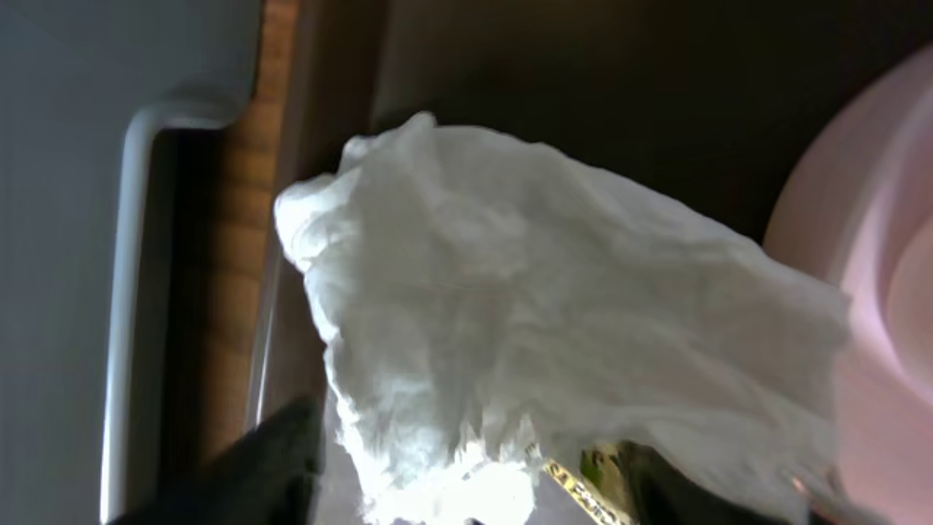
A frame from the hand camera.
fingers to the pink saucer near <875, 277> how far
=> ~0.095 m
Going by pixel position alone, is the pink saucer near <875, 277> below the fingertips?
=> no
